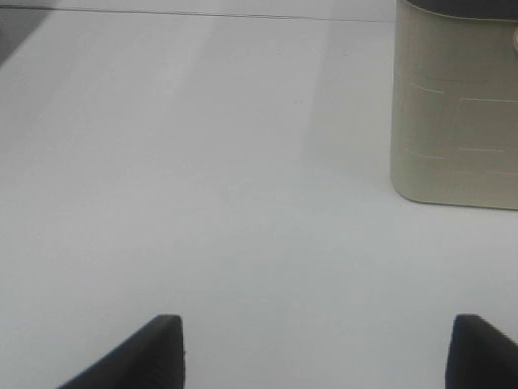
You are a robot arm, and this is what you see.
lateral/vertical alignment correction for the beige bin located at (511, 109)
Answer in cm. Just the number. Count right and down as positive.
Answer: +14.6, -1.9
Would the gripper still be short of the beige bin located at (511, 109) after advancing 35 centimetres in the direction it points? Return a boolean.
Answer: False
